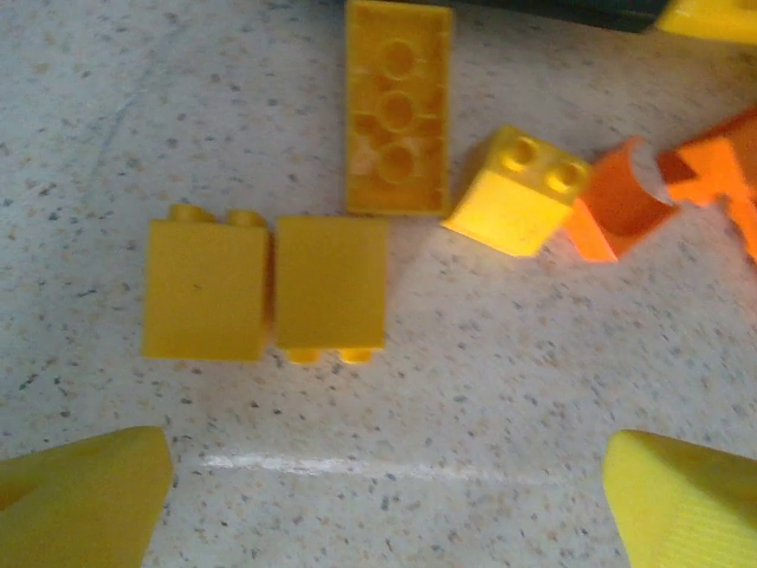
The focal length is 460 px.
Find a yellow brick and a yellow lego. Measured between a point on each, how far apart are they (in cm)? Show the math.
Yellow brick: pixel (524, 182), depth ≈ 14.0 cm
Yellow lego: pixel (329, 257), depth ≈ 13.0 cm
Offset across the image ≈ 6.3 cm
Depth offset = 14.0 - 13.0 = 1.0 cm
Total distance = sqrt(offset across the image^2 + depth offset^2) = sqrt(6.3^2 + 1.0^2) = 6.4 cm
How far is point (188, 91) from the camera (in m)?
0.153
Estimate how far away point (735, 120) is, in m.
0.167
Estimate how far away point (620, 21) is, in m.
0.143
